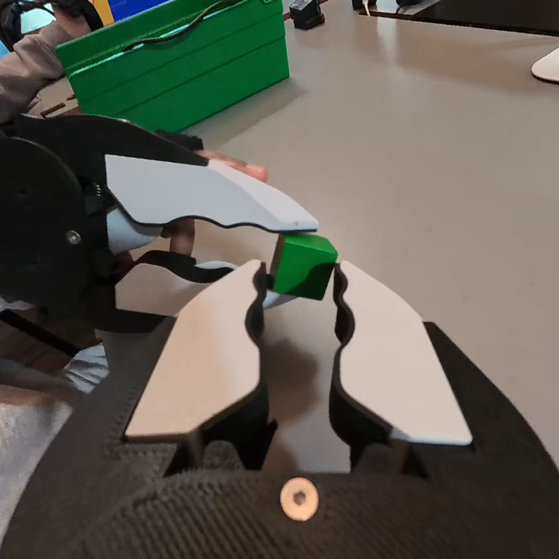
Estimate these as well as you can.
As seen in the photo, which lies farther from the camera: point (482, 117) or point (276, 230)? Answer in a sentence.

Checking point (482, 117) against point (276, 230), the farther from the camera turns out to be point (482, 117).

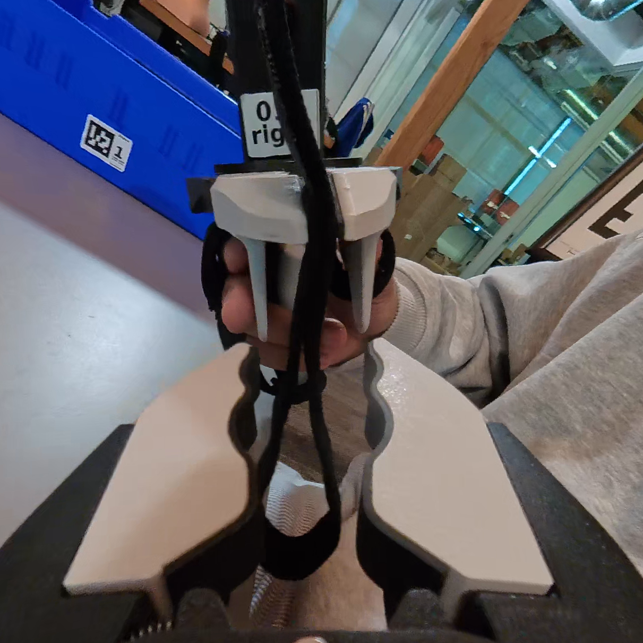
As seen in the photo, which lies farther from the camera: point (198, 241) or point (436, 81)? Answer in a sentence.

Checking point (198, 241) against point (436, 81), the farther from the camera turns out to be point (436, 81).

